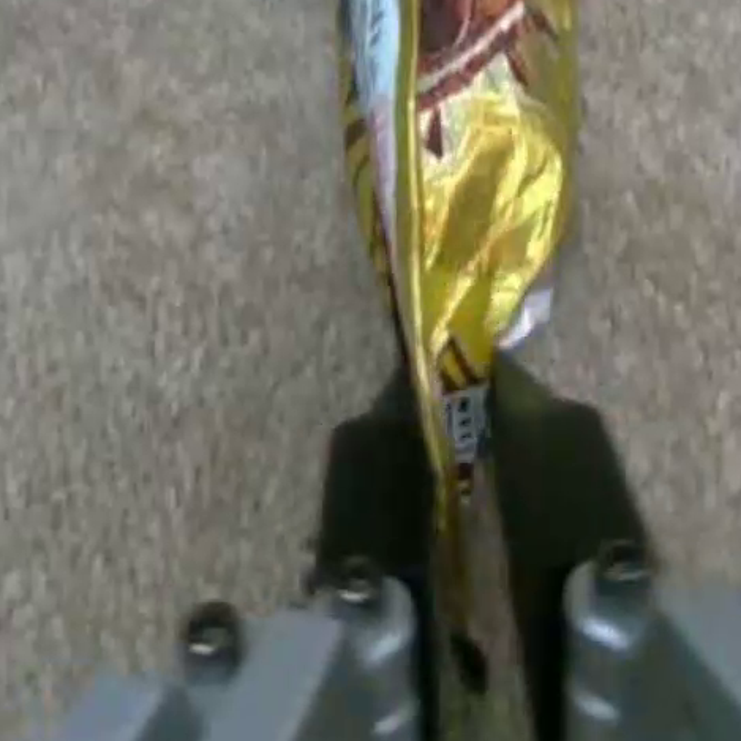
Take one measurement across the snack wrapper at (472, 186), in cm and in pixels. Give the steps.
Real size: about 3.7 cm
Opposite edges: (353, 183), (568, 189)
Size in pixels = sqrt((568 - 353)^2 + (189 - 183)^2) = 215 px
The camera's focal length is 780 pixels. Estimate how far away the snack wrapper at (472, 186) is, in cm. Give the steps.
Distance from the camera = focal length * real size / size in pixels = 780 * 3.7 / 215 = 13.4 cm
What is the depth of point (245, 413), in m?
0.126
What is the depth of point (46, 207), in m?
0.139
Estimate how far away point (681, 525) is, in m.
0.123
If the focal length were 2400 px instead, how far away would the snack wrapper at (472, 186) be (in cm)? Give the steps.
Distance from the camera = focal length * real size / size in pixels = 2400 * 3.7 / 215 = 41.3 cm
